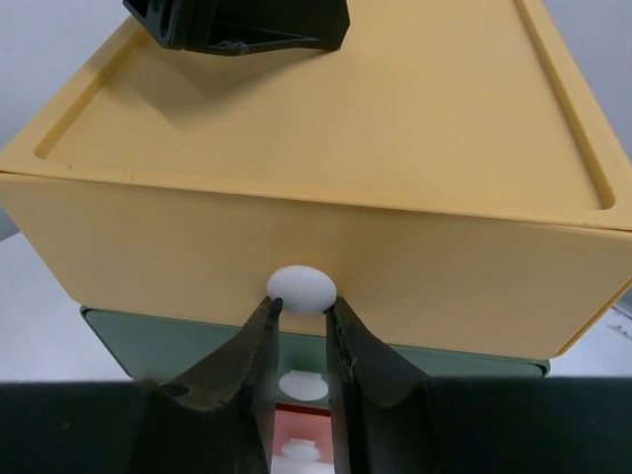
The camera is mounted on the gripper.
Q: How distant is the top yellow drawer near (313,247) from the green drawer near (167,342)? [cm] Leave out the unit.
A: 9.2
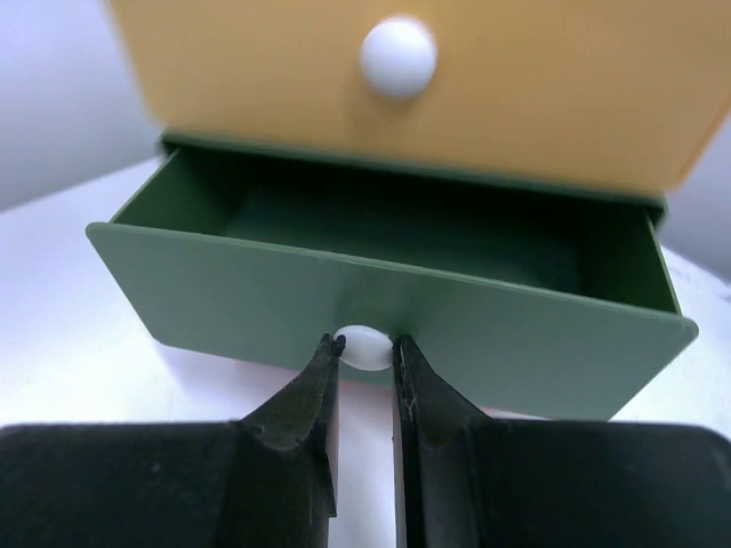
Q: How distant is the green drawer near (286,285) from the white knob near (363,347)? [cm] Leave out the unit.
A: 3.0
